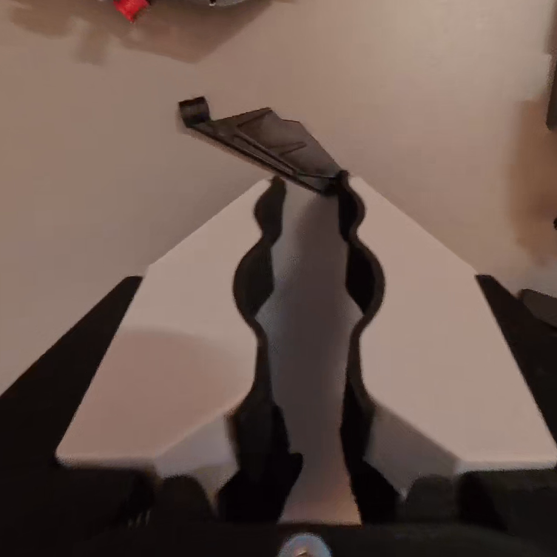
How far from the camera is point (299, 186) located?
0.15 meters

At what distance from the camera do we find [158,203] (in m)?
0.16

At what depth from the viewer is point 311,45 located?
14.5 cm

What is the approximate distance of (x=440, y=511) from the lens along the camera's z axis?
0.195ft

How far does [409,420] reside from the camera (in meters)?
0.07

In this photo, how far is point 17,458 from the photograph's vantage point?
0.223 feet

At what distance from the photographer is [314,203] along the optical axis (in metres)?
0.15
